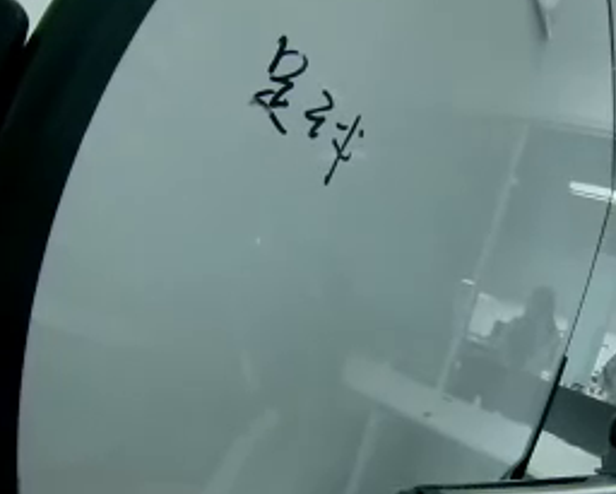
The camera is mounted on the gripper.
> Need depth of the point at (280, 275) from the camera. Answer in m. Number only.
0.130
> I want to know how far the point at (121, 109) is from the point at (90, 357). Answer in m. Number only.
0.061
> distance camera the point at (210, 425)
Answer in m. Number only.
0.119
